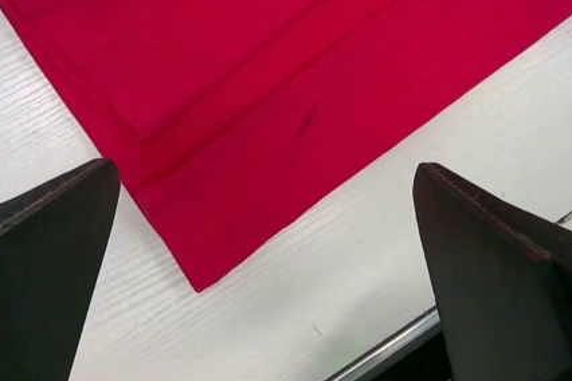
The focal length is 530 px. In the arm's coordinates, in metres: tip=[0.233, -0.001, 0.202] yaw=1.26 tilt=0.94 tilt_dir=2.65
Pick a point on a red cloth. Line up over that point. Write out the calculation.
Red cloth: pixel (246, 24)
Spot straight below the gripper: (209, 150)
Offset right in the picture ≈ 0.023 m
Offset up in the picture ≈ 0.080 m
Picture right, in the arm's axes = (cos(yaw), sin(yaw)) = (cos(1.26), sin(1.26)) = (0.306, 0.952)
Picture up, in the arm's axes = (-sin(yaw), cos(yaw)) = (-0.952, 0.306)
Move = offset right · picture right + offset up · picture up = 0.023 · (0.306, 0.952) + 0.080 · (-0.952, 0.306) = (-0.069, 0.046) m
New position = tip + move = (0.233, -0.001) + (-0.069, 0.046) = (0.164, 0.045) m
Length of the move = √((-0.069)² + 0.046²) = 0.083 m
Lined up to begin with (within 0.02 m)? 0.083 ≥ 0.02, so no
